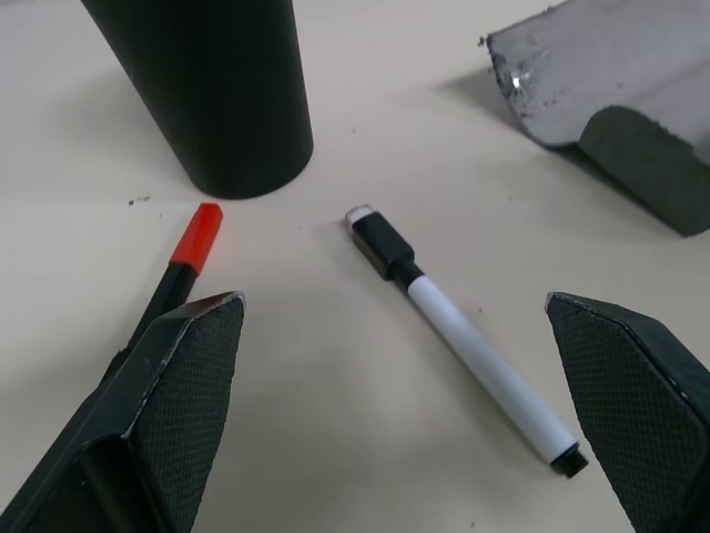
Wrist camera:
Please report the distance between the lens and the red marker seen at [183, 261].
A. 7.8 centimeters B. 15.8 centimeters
B.

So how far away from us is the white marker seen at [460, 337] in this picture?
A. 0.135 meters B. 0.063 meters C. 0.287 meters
A.

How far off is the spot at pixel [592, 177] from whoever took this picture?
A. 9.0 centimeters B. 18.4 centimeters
B.

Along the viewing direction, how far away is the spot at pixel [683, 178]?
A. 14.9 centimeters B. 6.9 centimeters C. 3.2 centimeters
A.

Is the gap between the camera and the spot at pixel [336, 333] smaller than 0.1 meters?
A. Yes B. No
B.

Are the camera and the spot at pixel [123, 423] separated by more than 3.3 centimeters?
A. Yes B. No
A.

